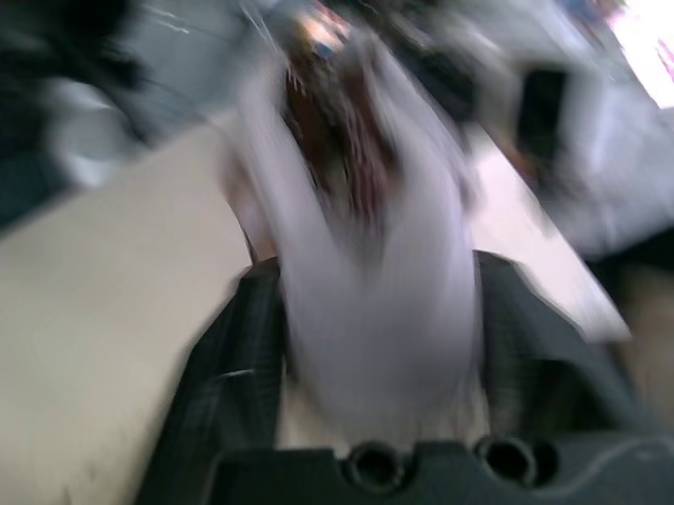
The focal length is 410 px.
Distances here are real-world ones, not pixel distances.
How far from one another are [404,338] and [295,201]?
0.034 m

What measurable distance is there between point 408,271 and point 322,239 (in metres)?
0.016

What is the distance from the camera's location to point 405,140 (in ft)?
0.276

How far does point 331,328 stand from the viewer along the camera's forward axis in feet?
0.229

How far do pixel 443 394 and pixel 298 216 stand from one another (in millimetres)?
41

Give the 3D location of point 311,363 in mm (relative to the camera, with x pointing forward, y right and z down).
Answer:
(69, -4, 19)

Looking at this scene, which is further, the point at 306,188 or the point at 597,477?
the point at 306,188

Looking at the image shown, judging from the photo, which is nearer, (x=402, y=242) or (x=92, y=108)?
(x=402, y=242)

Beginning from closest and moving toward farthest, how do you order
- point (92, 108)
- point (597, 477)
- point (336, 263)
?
point (597, 477), point (336, 263), point (92, 108)

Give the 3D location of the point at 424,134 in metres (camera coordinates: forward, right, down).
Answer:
(0.086, 0.019, -0.025)

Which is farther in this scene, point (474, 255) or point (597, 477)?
point (474, 255)

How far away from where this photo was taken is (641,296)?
86.8 cm

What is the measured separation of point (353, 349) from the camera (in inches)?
2.72

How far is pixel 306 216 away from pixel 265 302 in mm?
18

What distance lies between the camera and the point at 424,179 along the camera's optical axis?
78 millimetres

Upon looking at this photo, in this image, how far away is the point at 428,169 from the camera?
3.15 inches

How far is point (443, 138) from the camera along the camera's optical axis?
8.7 centimetres

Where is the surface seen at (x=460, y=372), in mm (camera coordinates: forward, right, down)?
(67, 20, 20)

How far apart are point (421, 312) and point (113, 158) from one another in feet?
1.720

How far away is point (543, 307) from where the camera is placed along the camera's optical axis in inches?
2.67

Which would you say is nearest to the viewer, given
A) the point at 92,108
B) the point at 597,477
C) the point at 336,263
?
the point at 597,477

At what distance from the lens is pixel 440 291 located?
0.069 meters
